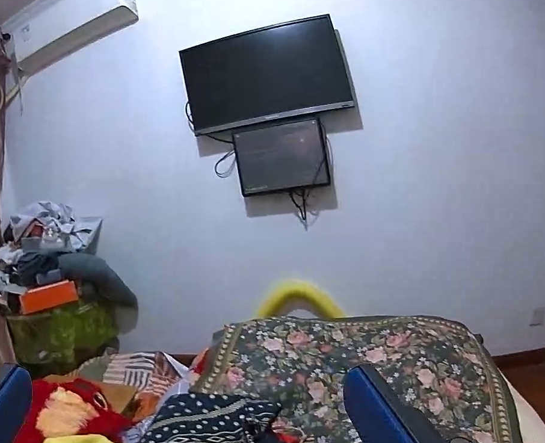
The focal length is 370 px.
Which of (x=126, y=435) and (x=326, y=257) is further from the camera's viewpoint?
(x=326, y=257)

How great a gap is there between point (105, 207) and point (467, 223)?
182.8cm

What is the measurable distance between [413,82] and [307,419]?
56.17 inches

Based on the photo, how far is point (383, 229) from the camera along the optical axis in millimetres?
1617

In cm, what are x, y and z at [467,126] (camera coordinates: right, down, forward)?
(90.5, -44.2, 148.8)

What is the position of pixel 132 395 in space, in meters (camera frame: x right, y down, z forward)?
(-0.396, 0.508, 0.945)

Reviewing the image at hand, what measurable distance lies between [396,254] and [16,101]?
2.404 m

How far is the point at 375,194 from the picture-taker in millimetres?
1607

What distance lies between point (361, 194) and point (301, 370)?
3.234 ft

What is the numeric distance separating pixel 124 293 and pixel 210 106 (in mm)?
1042

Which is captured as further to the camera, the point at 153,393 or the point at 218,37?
the point at 218,37

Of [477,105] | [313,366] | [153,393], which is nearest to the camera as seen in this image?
[313,366]

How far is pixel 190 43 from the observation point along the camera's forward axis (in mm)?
1674

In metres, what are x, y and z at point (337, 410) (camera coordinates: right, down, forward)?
(0.152, 0.382, 0.699)

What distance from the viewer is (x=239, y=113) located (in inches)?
63.04

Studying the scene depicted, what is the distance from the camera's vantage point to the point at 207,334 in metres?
1.835

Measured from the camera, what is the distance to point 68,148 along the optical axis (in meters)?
1.875

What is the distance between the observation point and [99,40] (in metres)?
1.763

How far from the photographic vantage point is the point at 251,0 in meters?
1.594

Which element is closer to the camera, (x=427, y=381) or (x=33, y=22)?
(x=427, y=381)

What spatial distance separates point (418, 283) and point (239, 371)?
1.110 m

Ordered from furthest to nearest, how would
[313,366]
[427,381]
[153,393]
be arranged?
[153,393], [313,366], [427,381]

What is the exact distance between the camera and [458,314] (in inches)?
62.41
